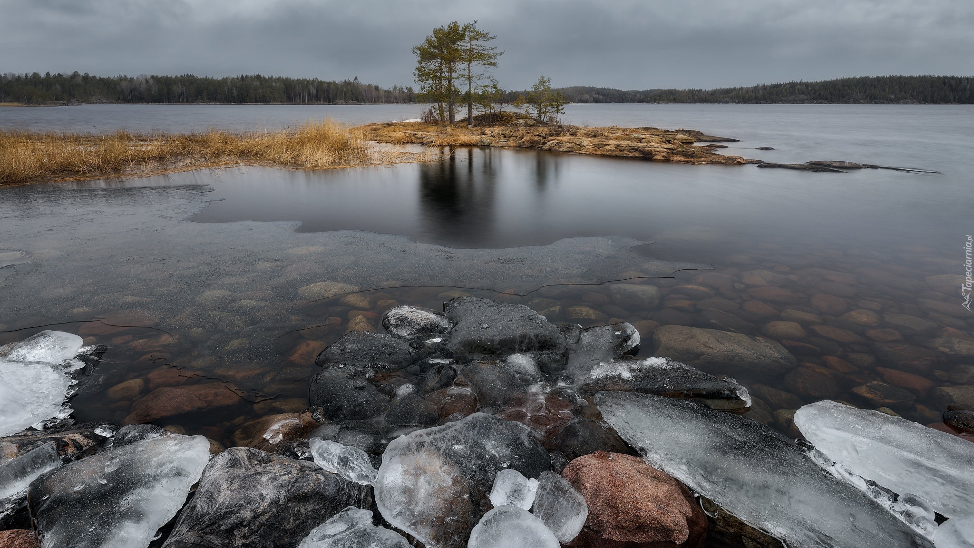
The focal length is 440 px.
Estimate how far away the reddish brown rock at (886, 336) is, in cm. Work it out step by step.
Endpoints: (866, 335), (901, 334)
Real span ~ 32.0 cm
Apparent span = sqrt((901 - 866)**2 + (335 - 334)**2) = 35 px
Depth = focal length * real span / apparent span = 440 * 32.0 / 35 = 402.3 cm
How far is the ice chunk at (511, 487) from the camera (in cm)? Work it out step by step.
Endpoints: (492, 485), (534, 499)
Real span ~ 21.6 cm
Apparent span = sqrt((534 - 492)**2 + (499 - 485)**2) = 44 px
Depth = focal length * real span / apparent span = 440 * 21.6 / 44 = 216.0 cm
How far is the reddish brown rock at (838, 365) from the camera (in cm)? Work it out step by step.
Endpoints: (821, 357), (858, 371)
Real span ~ 32.0 cm
Apparent span = sqrt((858 - 821)**2 + (371 - 357)**2) = 40 px
Depth = focal length * real span / apparent span = 440 * 32.0 / 40 = 352.0 cm
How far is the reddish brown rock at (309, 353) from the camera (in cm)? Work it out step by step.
Endpoints: (286, 360), (326, 344)
Real span ~ 34.8 cm
Apparent span = sqrt((326 - 286)**2 + (360 - 344)**2) = 43 px
Depth = focal length * real span / apparent span = 440 * 34.8 / 43 = 356.1 cm
